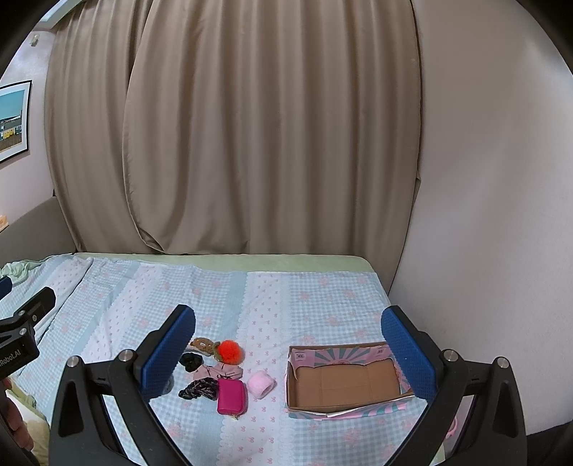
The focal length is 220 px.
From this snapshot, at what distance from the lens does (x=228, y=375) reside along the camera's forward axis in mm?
489

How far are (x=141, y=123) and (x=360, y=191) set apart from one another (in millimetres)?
1014

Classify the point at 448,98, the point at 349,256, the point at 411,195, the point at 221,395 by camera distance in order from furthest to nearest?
the point at 349,256, the point at 411,195, the point at 448,98, the point at 221,395

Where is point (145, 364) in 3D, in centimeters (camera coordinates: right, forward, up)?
(-5.2, 5.8, -4.8)

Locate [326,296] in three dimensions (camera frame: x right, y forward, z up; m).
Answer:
(0.144, 0.773, -0.231)

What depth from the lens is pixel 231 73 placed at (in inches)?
26.65

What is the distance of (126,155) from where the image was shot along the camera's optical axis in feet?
2.487

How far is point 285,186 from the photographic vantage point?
0.935 metres

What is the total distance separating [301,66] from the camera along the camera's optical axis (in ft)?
2.086

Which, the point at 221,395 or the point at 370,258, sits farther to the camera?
the point at 370,258

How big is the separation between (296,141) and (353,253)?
0.637 meters

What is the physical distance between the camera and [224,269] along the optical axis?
3.042 ft

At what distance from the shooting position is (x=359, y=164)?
89.3cm

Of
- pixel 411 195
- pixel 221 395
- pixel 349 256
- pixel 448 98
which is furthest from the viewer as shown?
pixel 349 256

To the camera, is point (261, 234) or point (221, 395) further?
point (261, 234)

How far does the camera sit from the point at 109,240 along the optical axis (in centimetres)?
99.2

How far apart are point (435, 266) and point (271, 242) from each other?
29.75 inches

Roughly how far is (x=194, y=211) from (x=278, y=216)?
15.34 inches

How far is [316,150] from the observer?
856mm

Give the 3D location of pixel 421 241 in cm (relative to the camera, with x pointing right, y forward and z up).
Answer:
(59.1, 84.3, -3.3)

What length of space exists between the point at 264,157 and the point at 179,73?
20.20 inches

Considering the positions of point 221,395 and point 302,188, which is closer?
point 221,395

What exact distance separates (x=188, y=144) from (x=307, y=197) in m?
0.560
